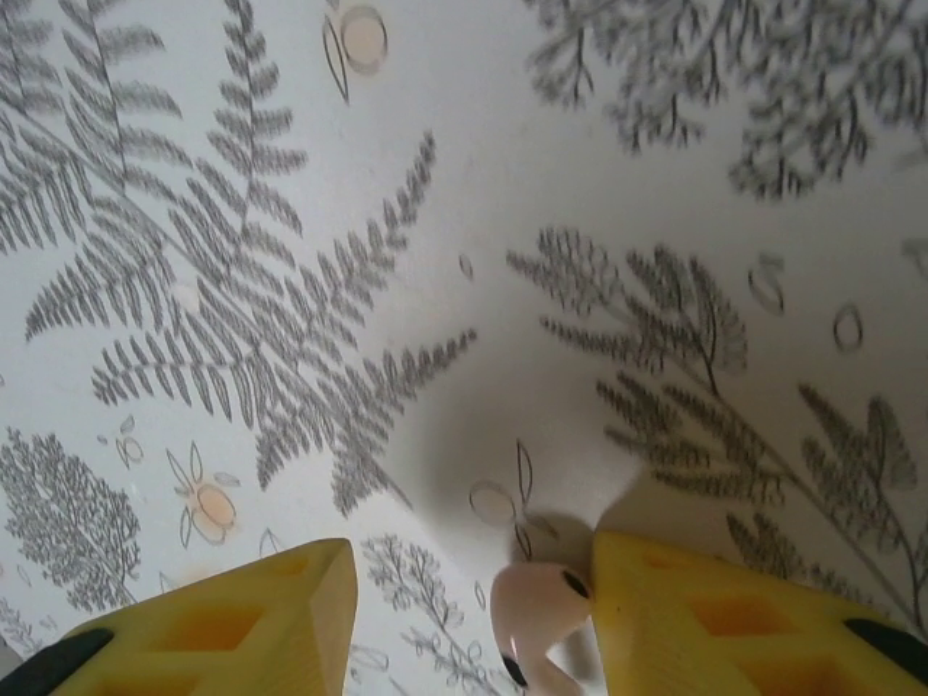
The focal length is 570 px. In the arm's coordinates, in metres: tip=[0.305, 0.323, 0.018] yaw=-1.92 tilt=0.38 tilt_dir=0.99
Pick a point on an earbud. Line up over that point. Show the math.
Earbud: pixel (540, 601)
Going straight down, the gripper lands at: (488, 537)
Gap right in the picture: about 0.012 m
Gap up in the picture: about -0.003 m
Picture right, in the arm's axes = (cos(yaw), sin(yaw)) = (cos(-1.92), sin(-1.92)) = (-0.342, -0.940)
Picture up, in the arm's axes = (-sin(yaw), cos(yaw)) = (0.940, -0.342)
Move = gap right * picture right + gap up * picture up = 0.012 * (-0.342, -0.940) + (-0.003) * (0.940, -0.342) = (-0.007, -0.010) m
Target = tip + move = (0.305, 0.323) + (-0.007, -0.010) = (0.298, 0.313) m
Length of the move = sqrt((-0.007)^2 + (-0.010)^2) = 0.012 m
Lined up already (within 0.02 m)? 0.012 < 0.02, so yes
